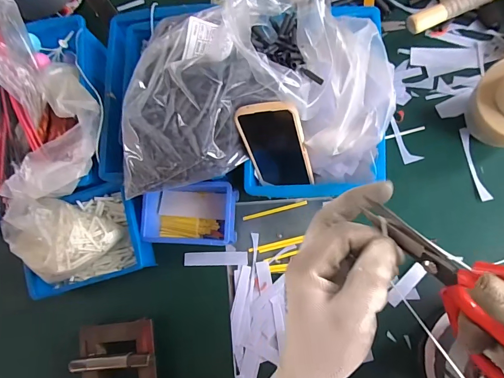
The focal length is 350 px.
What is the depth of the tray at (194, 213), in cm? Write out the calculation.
Opposite edges: (141, 213), (235, 213)
True size across the line of sight ≈ 15.2 cm
Size in the image = 235 − 141 = 94 px
Depth = focal length × true size / size in the image = 350 × 15.2 / 94 = 56.6 cm
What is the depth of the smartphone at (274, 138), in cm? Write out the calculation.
Opposite edges: (262, 102), (282, 186)
True size across the line of sight ≈ 11.9 cm
Size in the image = √((282 − 262)² + (186 − 102)²) = 86 px
Depth = focal length × true size / size in the image = 350 × 11.9 / 86 = 48.4 cm
